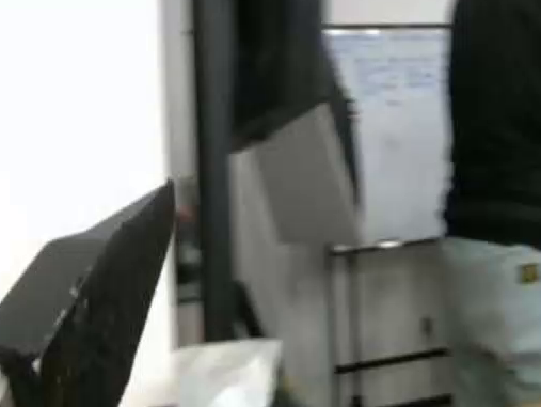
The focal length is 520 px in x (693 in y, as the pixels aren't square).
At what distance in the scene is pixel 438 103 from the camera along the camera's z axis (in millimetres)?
2757

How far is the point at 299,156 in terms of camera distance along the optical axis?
1.978 metres

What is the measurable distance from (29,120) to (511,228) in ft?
3.252

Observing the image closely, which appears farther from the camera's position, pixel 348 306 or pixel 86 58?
pixel 348 306

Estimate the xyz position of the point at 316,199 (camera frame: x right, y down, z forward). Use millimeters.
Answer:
(180, -13, 1996)

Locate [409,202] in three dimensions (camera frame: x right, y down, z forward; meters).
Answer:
(0.766, -0.006, 2.797)

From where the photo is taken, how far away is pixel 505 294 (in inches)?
45.20

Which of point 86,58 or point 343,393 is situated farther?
point 343,393

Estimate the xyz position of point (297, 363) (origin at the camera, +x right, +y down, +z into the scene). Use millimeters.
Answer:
(168, 730, 3155)

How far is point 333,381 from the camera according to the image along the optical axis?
10.040ft

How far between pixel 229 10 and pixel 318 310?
94.60 inches

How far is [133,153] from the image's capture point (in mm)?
741

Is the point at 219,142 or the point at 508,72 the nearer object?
the point at 219,142

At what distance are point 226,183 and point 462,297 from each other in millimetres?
685

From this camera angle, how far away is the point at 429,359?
10.066ft

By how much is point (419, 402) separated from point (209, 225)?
2549mm

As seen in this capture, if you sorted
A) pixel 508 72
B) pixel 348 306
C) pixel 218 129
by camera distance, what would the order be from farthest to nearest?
1. pixel 348 306
2. pixel 508 72
3. pixel 218 129

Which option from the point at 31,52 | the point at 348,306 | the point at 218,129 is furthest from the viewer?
the point at 348,306

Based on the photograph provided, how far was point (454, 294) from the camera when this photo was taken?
4.134 feet

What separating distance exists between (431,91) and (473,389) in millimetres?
1727

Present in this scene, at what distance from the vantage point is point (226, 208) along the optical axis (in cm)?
88.3

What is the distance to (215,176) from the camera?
877 millimetres

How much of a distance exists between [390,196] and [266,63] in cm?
206.6
